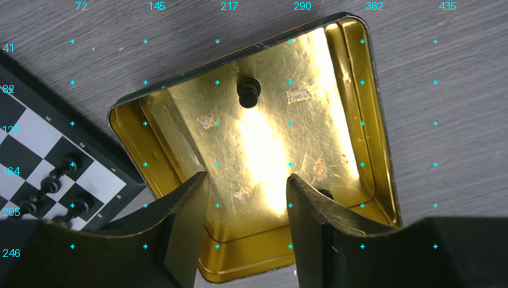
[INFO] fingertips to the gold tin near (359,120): 5 in
